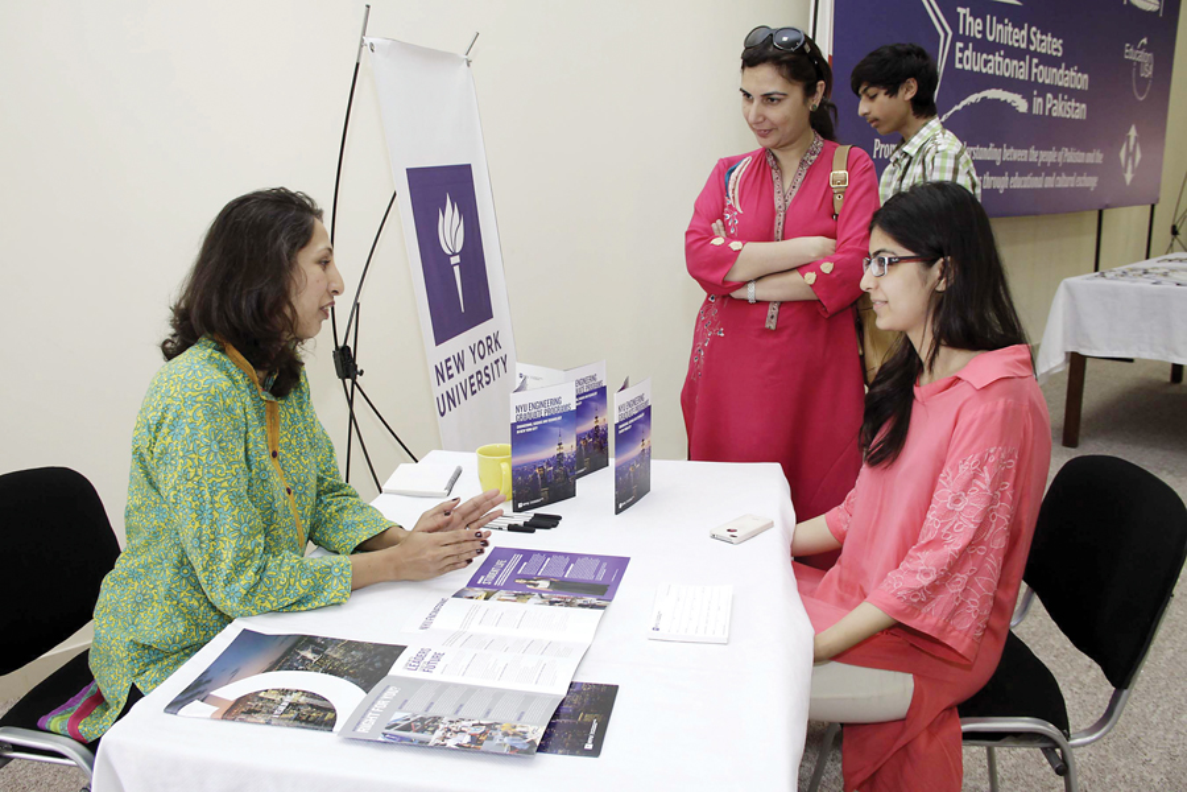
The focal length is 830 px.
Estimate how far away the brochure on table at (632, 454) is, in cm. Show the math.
Opposite edges: (632, 385), (632, 505)
Real size ≈ 22.9 cm
Size in pixels = 505 - 385 = 120 px
Distance = focal length · real size / size in pixels = 830 · 22.9 / 120 = 158.4 cm
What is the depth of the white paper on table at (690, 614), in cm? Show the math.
Opposite edges: (652, 614), (731, 614)
Real size ≈ 11.2 cm
Size in pixels = 731 - 652 = 79 px
Distance = focal length · real size / size in pixels = 830 · 11.2 / 79 = 117.7 cm
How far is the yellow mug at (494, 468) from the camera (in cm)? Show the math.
Opposite edges: (504, 443), (506, 500)
Real size ≈ 11.4 cm
Size in pixels = √((506 - 504)² + (500 - 443)²) = 57 px
Distance = focal length · real size / size in pixels = 830 · 11.4 / 57 = 166.0 cm
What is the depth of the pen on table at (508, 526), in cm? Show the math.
Opposite edges: (485, 524), (536, 530)
Real size ≈ 9.6 cm
Size in pixels = √((536 - 485)² + (530 - 524)²) = 51 px
Distance = focal length · real size / size in pixels = 830 · 9.6 / 51 = 156.2 cm
